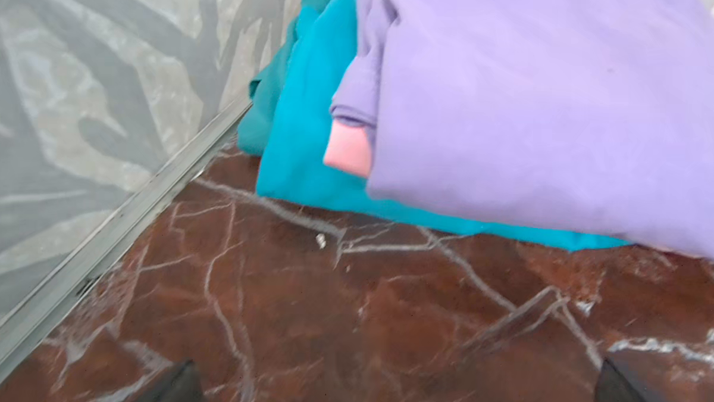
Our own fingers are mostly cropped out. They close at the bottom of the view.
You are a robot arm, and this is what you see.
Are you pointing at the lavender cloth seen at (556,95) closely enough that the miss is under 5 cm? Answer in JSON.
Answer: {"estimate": false}
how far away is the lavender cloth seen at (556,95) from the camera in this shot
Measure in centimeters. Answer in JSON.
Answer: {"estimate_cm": 18.5}
